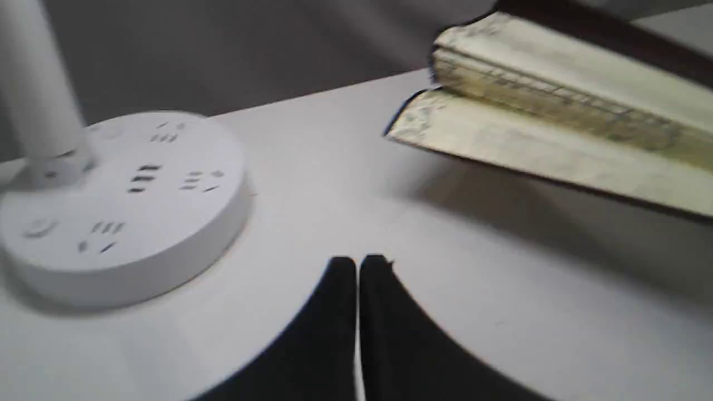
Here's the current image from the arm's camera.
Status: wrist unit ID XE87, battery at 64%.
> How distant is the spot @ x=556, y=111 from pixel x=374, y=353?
I'd say 23.2 cm.
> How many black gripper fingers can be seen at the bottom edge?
There are two black gripper fingers.
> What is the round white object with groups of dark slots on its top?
a round power socket base
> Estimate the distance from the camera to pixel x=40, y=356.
I'd say 26.1 cm.
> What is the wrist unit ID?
The wrist unit ID is XE87.
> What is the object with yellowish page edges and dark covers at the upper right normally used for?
It looks like a book, which is normally used for reading.
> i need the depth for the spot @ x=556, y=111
27.4 cm.
